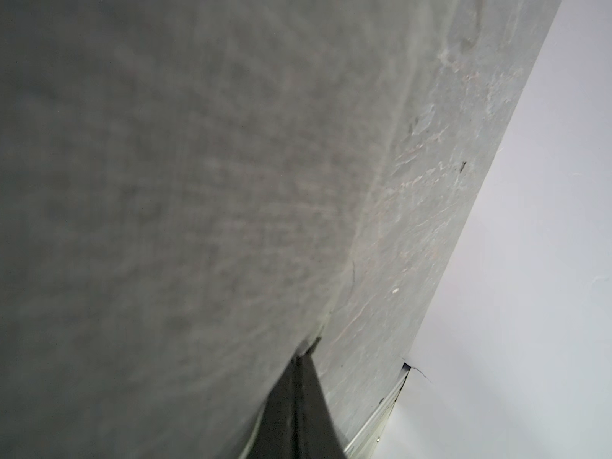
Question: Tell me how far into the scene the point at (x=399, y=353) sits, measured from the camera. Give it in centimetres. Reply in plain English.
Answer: The distance from the camera to the point at (x=399, y=353) is 36.4 cm.

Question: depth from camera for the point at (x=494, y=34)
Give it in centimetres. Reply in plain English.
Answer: The point at (x=494, y=34) lies at roughly 16.6 cm from the camera.

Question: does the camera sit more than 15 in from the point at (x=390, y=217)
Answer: No

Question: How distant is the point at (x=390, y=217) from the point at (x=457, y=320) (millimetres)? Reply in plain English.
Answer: The point at (x=457, y=320) and the point at (x=390, y=217) are 363 mm apart.

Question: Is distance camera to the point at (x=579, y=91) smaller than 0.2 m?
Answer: No

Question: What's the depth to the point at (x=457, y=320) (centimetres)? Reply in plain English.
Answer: The point at (x=457, y=320) has a depth from the camera of 43.0 cm.

